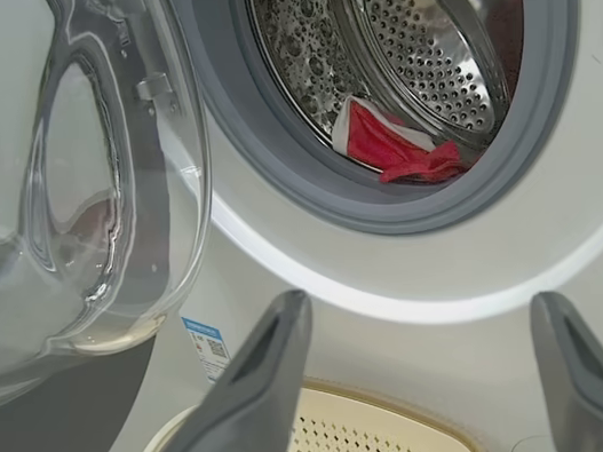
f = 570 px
From where the picture was taken, point (253, 33) is about 51.1 centimetres away.
distance from point (351, 443) to point (506, 404) is roughly 16.1 centimetres
For point (331, 159) versus point (541, 171), the deeper object is point (331, 159).
The camera is separated from point (506, 404) by 42.5 centimetres.
The vector from point (246, 121) to point (541, 171) has a length of 24.8 centimetres.
